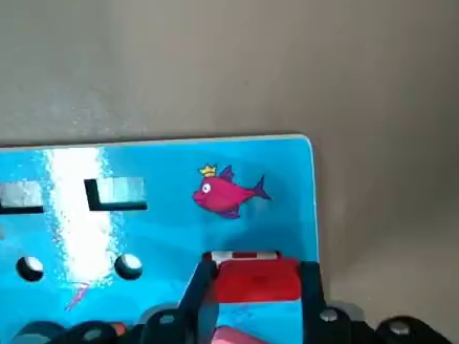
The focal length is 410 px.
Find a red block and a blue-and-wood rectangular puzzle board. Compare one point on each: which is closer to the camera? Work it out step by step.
Red block: at (255, 281), depth ≈ 14.8 cm
Blue-and-wood rectangular puzzle board: at (78, 240), depth ≈ 17.0 cm
Depths: 14.8 < 17.0
Answer: red block
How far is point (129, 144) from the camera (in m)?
0.16
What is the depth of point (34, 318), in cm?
18.0
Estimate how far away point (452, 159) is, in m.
0.15
